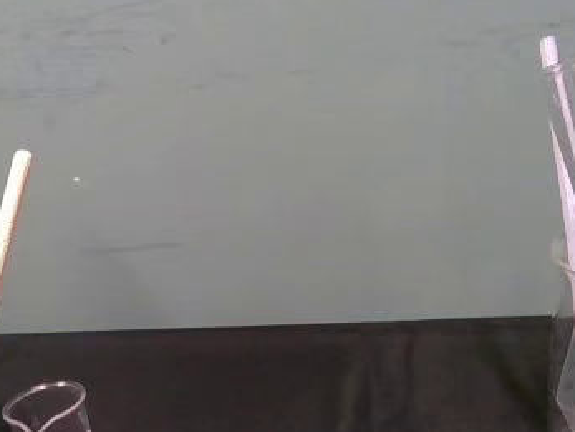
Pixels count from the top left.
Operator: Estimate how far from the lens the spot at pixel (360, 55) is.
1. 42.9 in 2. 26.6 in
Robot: 2.
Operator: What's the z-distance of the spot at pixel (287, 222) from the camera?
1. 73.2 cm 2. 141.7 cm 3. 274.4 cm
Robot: 1.
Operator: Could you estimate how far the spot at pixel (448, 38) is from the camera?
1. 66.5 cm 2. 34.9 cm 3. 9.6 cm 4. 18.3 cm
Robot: 1.
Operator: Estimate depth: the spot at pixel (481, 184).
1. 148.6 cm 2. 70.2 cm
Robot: 2.
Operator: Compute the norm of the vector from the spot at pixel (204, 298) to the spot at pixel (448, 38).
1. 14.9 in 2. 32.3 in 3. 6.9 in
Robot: 1.
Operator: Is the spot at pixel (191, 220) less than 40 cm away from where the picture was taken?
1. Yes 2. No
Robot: 2.
